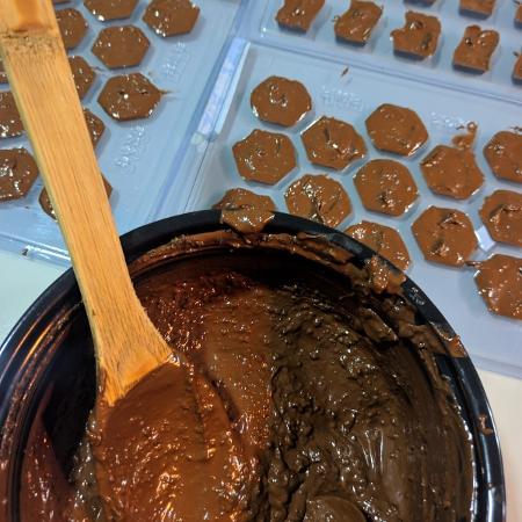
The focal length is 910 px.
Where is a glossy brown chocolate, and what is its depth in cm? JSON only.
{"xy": [48, 201], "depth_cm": 45.0}
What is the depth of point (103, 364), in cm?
34.5
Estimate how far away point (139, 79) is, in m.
0.487
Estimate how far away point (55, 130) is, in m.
0.334
